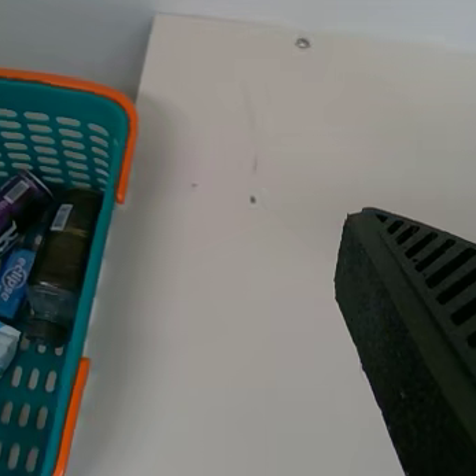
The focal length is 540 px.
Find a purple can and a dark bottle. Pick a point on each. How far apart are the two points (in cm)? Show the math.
Purple can: pixel (15, 207), depth ≈ 57.7 cm
Dark bottle: pixel (55, 280), depth ≈ 52.7 cm
Difference across the image ≈ 8.8 cm
Depth difference = 57.7 - 52.7 = 5.0 cm
Straight-line distance = √(difference across the image² + depth difference²) = √(8.8² + 5.0²) = 10.1 cm
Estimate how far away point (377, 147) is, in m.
0.532
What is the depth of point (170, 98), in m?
0.557
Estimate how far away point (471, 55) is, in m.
0.592
